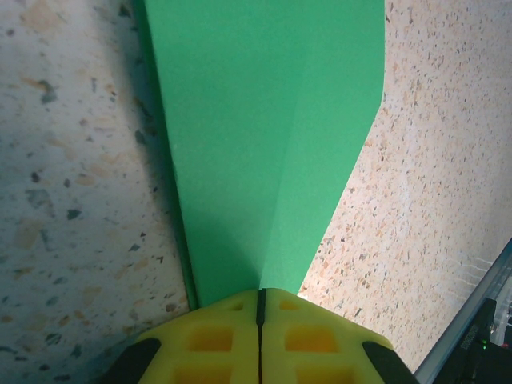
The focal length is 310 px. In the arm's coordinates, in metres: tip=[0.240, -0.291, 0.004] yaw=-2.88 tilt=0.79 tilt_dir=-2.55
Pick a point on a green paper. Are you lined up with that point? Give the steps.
Green paper: at (270, 84)
Where the gripper would land if lowered straight down: (254, 302)
Gap right in the image: about 0.004 m
Gap up in the image: about 0.063 m
Image right, in the arm's axes = (cos(yaw), sin(yaw)) = (cos(-2.88), sin(-2.88)) = (-0.966, -0.259)
Image up, in the arm's axes = (-sin(yaw), cos(yaw)) = (0.259, -0.966)
Move = gap right * image right + gap up * image up = 0.004 * (-0.966, -0.259) + 0.063 * (0.259, -0.966) = (0.012, -0.062) m
Goal = tip + move = (0.240, -0.291) + (0.012, -0.062) = (0.252, -0.353) m
Length of the move = sqrt(0.012^2 + (-0.062)^2) = 0.063 m
Lined up (within 0.02 m)? 0.063 >= 0.02, so no
